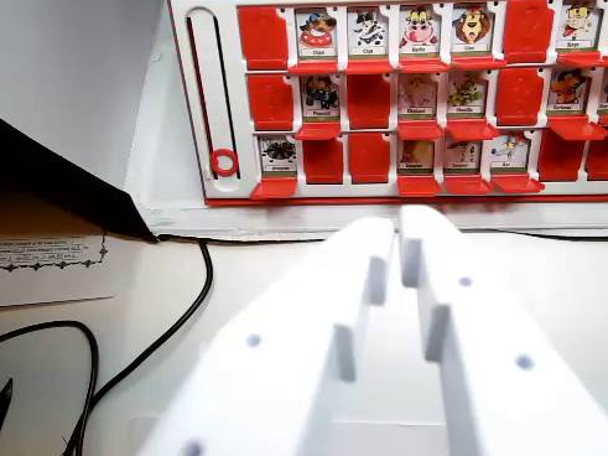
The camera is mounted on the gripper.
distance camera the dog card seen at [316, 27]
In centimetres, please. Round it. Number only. 27
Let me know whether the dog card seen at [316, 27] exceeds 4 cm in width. No
